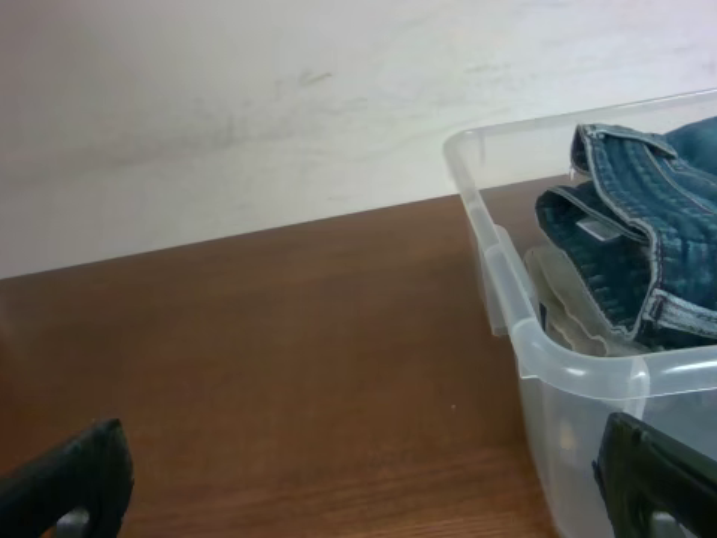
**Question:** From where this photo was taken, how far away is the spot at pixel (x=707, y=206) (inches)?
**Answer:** 8.7

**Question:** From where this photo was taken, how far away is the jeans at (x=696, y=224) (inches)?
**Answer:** 8.0

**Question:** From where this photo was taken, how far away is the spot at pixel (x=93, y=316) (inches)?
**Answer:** 21.1

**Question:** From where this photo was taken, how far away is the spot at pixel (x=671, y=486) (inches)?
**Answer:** 2.8

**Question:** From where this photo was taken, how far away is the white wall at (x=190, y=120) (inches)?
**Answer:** 22.5

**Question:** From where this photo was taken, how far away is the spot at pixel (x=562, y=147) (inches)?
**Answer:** 15.0

